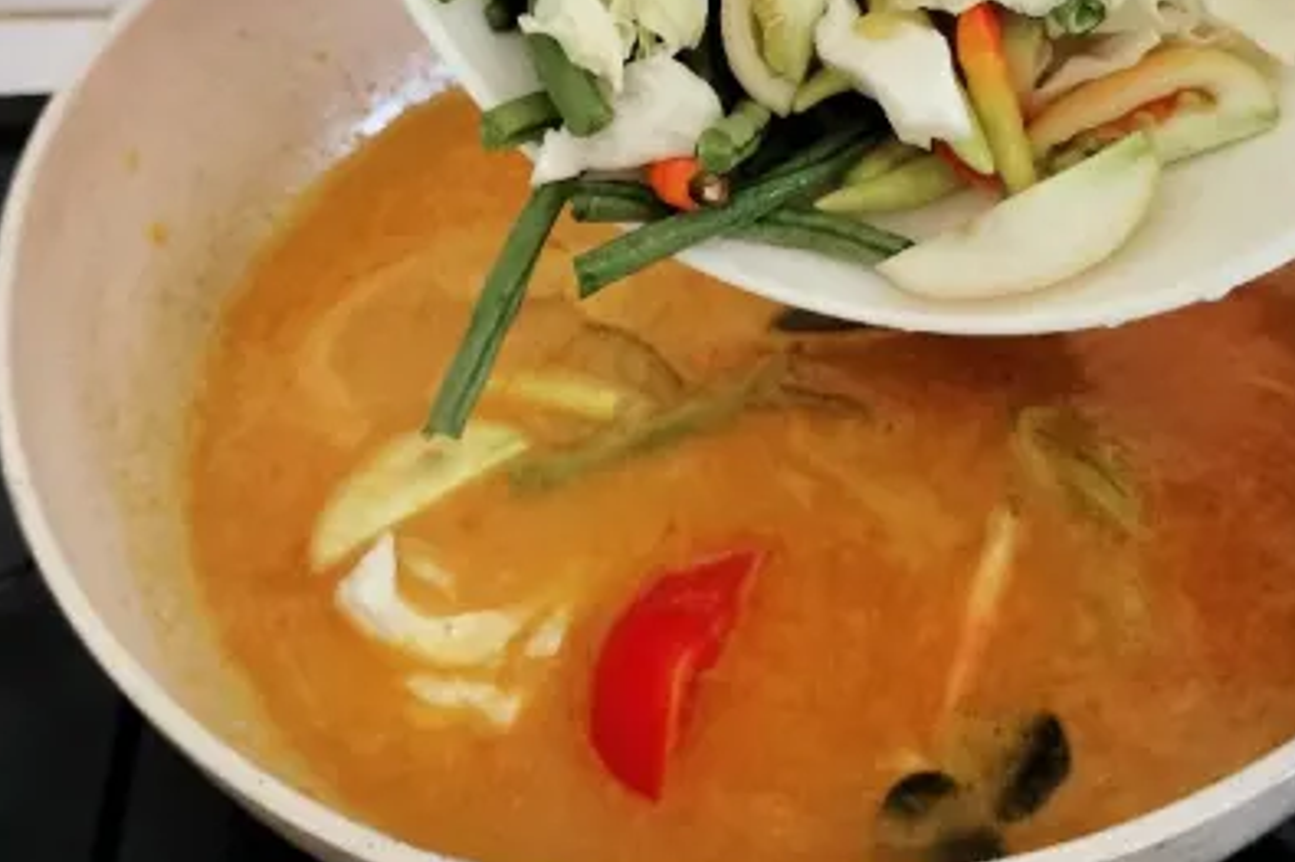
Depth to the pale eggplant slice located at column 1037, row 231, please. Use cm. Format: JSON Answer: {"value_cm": 47.0}
